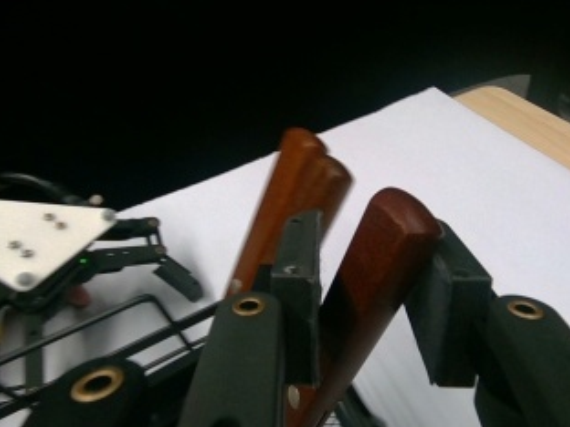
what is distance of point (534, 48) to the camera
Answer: Point (534, 48) sits about 123.1 cm away.
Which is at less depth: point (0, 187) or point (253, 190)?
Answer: Point (0, 187) is the nearer one.
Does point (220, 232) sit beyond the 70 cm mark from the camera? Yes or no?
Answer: no
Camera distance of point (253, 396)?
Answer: Around 5.1 cm.
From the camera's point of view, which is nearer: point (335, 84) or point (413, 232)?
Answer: Point (413, 232) sits closer.
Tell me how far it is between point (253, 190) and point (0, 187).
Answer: Best guess: 20.8 cm.
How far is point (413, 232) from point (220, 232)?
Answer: The distance is about 30.5 cm.
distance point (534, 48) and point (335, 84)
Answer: Close to 74.0 cm.
